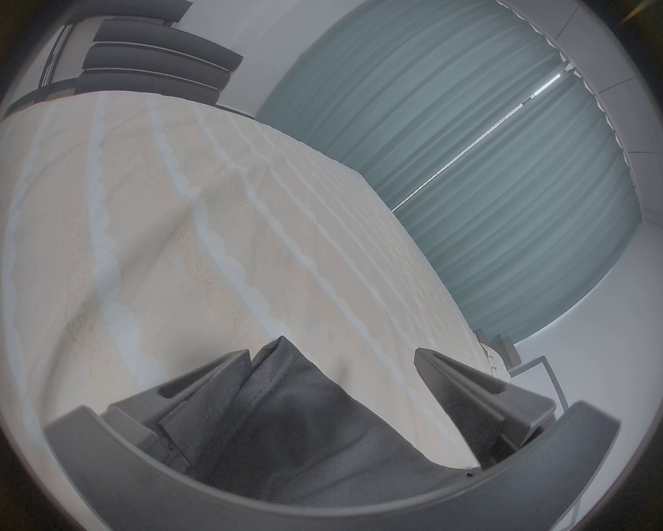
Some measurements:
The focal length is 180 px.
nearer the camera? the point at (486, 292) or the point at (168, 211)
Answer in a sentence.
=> The nearer one is the point at (168, 211).
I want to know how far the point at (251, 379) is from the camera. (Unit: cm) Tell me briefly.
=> Close to 8.2 cm.
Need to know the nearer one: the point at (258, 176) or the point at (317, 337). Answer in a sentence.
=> I'd say the point at (317, 337).
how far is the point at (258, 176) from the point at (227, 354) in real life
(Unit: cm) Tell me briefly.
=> Straight line: 21.4 cm.
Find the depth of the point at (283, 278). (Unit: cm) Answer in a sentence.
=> Its depth is about 15.0 cm.
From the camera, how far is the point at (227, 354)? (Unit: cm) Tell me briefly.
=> Maybe 8.5 cm.
